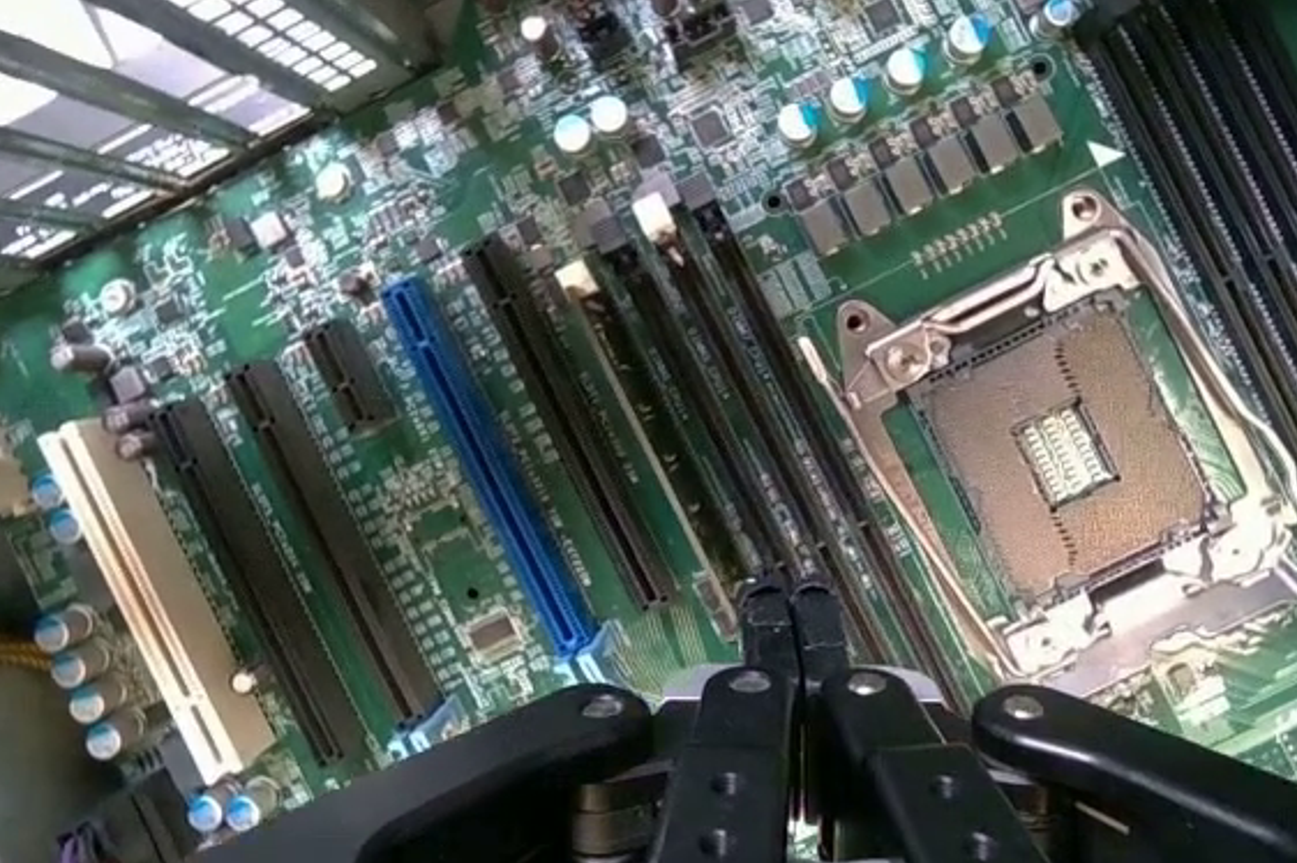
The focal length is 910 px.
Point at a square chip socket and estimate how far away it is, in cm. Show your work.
Position in the image: (1067, 448)
Opposite edges: (983, 279), (1172, 634)
Span in pixels = sqrt((1172 - 983)**2 + (634 - 279)**2) = 402 px
True span ~ 8.5 cm
Depth = focal length * true span / span in pixels = 910 * 8.5 / 402 = 19.2 cm
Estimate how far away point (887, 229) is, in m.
0.203
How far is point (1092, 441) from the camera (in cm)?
20.1
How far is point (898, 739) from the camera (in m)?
0.098
